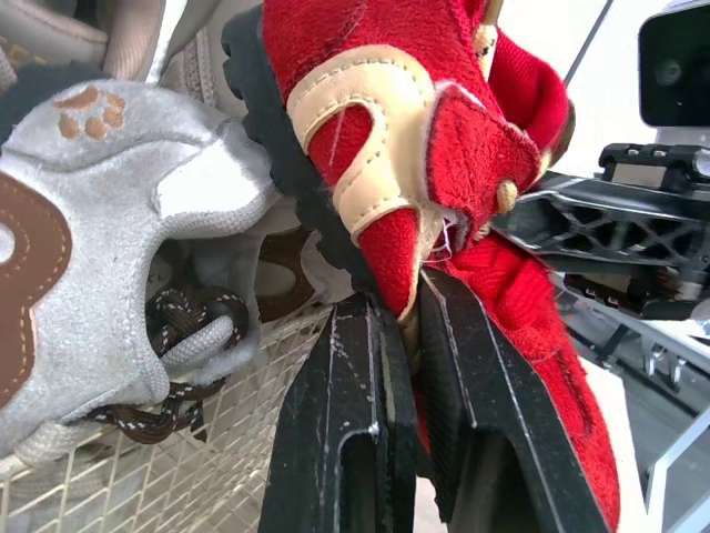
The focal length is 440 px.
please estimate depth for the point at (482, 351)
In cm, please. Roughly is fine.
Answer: 7
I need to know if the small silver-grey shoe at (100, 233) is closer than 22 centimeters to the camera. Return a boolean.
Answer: True
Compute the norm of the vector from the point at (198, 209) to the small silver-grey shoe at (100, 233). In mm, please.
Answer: 21
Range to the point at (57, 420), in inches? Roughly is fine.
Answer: 4
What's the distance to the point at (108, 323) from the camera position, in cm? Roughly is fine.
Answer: 9
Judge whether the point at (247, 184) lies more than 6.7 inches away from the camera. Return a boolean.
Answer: False
